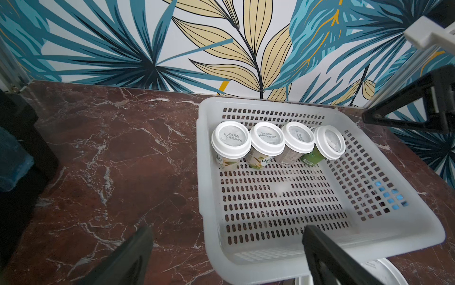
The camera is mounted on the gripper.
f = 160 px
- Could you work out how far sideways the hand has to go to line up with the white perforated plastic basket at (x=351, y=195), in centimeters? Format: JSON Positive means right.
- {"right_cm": 25.6}
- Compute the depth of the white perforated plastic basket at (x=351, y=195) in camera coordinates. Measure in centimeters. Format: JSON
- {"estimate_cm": 32.8}
